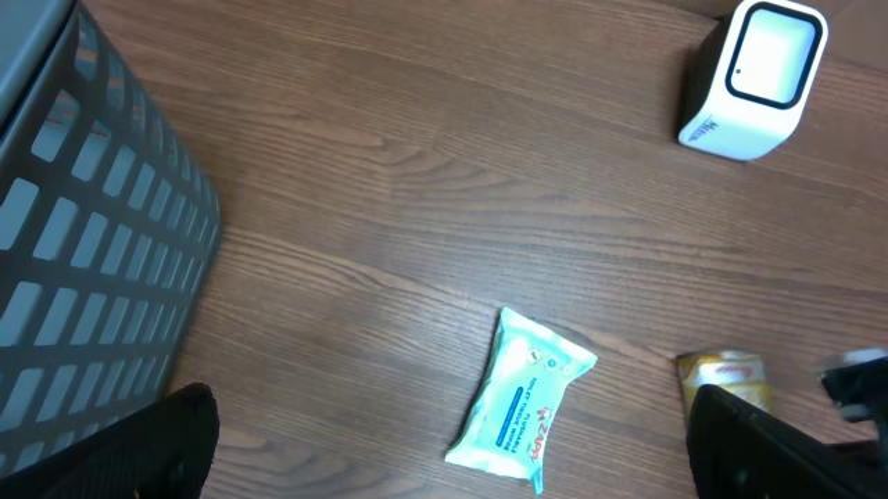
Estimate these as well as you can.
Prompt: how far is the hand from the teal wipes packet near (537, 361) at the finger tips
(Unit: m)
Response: about 0.29m

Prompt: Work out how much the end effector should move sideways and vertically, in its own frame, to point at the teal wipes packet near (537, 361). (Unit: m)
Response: right: 0.08m and down: 0.17m

